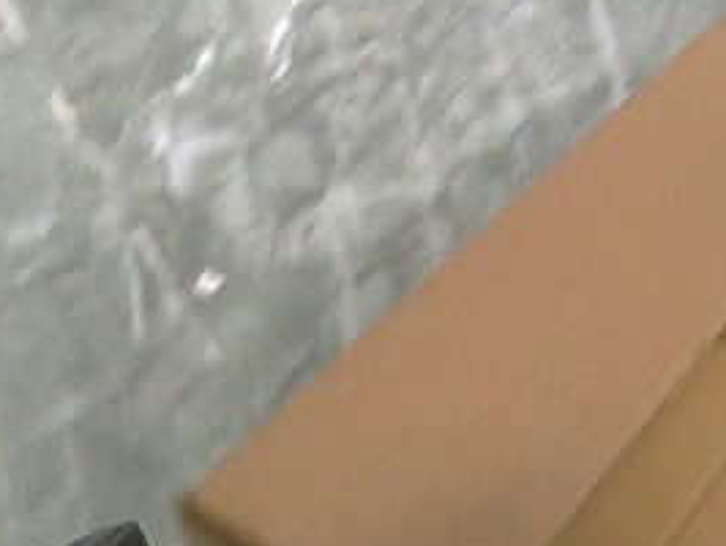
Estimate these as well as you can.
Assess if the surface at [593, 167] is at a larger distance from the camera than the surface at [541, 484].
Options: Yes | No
Yes

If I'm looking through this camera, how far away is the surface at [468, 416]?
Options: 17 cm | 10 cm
17 cm

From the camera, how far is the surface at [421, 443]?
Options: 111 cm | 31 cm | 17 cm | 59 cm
17 cm

